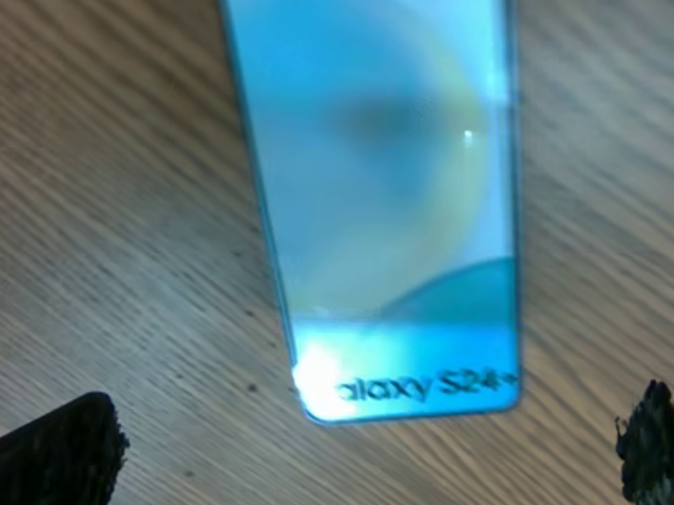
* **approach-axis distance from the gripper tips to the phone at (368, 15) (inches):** 3.1
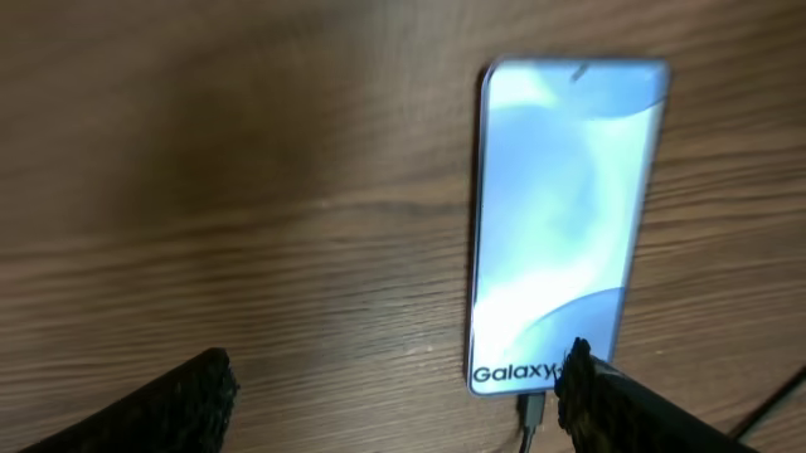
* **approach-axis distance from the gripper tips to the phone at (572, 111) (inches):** 3.7
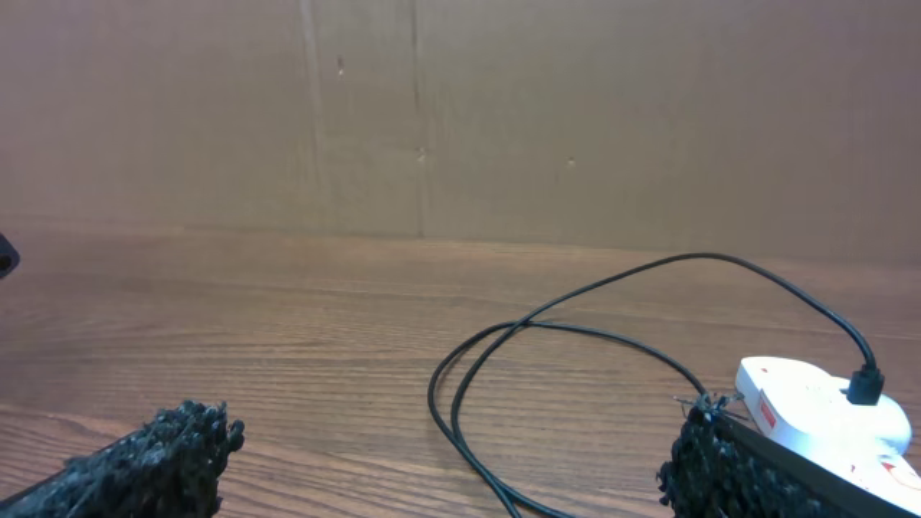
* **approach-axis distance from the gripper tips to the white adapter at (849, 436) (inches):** 4.8
